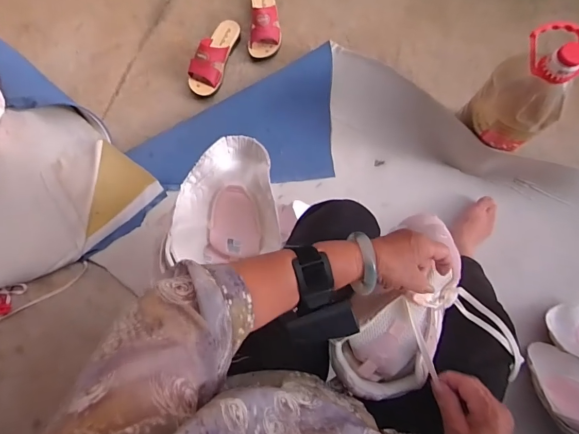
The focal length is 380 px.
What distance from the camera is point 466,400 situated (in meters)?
0.41

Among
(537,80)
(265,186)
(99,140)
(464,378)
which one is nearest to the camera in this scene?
(464,378)

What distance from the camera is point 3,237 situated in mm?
920

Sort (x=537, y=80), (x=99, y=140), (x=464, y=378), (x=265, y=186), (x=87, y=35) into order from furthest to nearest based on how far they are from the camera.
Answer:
(x=87, y=35)
(x=99, y=140)
(x=537, y=80)
(x=265, y=186)
(x=464, y=378)

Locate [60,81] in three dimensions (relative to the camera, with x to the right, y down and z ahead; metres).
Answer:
(-0.637, -0.377, 1.018)

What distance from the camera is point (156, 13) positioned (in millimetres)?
1090

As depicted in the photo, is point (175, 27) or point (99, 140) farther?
point (175, 27)

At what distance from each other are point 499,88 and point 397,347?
1.921ft

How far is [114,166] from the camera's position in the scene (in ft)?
3.01

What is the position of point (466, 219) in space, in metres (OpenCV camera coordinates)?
(0.410, 0.005, 0.897)

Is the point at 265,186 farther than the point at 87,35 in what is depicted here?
No

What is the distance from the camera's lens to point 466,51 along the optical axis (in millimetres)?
1064

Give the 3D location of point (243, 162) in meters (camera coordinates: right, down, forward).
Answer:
(-0.065, -0.077, 0.532)

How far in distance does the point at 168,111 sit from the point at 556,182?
973mm

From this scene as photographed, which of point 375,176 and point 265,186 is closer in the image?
point 265,186

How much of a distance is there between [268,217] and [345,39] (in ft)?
2.45

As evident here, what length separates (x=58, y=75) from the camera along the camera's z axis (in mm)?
1018

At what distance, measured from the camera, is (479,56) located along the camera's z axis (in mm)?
1039

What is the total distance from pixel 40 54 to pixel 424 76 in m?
1.06

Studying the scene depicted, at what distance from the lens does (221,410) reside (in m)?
0.24

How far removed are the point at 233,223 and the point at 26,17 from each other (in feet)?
3.24

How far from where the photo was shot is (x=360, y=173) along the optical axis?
3.249ft

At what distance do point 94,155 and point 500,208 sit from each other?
1.05 m
